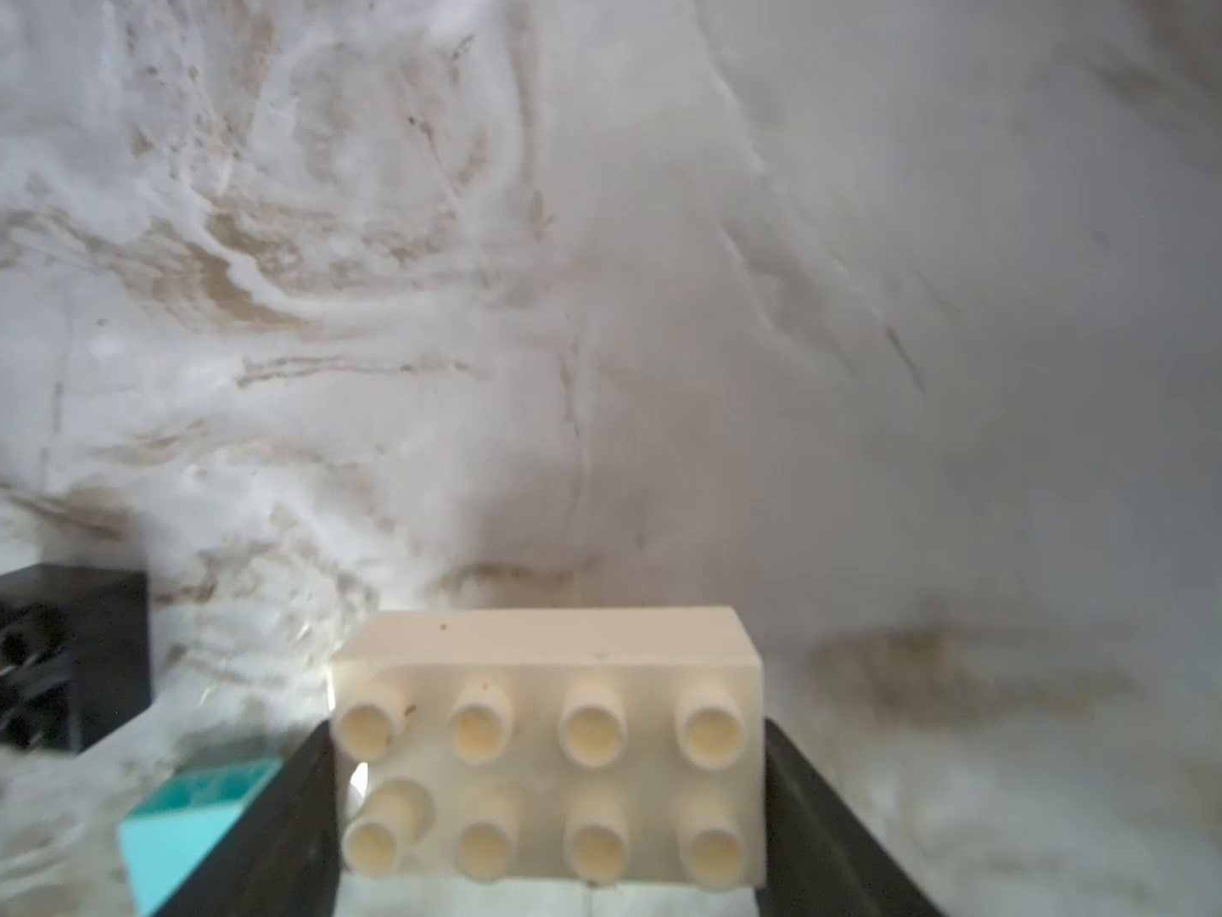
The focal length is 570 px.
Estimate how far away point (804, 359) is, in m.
0.110
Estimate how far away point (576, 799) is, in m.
0.081
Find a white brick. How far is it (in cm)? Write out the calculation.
Position in the image: (543, 652)
Opposite edges: (337, 752), (764, 749)
Size in pixels = √((764 − 337)² + (752 − 749)²) = 427 px
Real size ≈ 6.0 cm
Distance = focal length × real size ÷ size in pixels = 570 × 6.0 ÷ 427 = 8.0 cm
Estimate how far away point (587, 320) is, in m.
0.116
